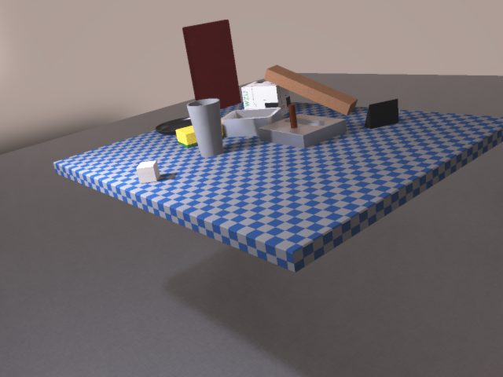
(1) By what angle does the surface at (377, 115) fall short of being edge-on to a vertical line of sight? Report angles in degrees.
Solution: 0
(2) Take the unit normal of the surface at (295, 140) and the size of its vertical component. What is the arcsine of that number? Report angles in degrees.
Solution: 0
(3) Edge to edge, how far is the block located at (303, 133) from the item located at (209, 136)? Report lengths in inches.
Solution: 3.4
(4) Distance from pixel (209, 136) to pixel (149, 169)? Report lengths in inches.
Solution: 6.1
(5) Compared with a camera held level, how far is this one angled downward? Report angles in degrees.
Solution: 21
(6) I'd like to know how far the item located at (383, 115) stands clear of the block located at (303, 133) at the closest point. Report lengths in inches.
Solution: 1.8
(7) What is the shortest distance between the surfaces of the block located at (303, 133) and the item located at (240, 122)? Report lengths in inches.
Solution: 0.3
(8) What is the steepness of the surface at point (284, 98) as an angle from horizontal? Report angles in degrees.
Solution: 90
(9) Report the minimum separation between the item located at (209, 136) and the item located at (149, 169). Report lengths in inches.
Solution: 4.5
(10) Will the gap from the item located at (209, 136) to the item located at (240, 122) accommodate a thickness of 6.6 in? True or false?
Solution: false
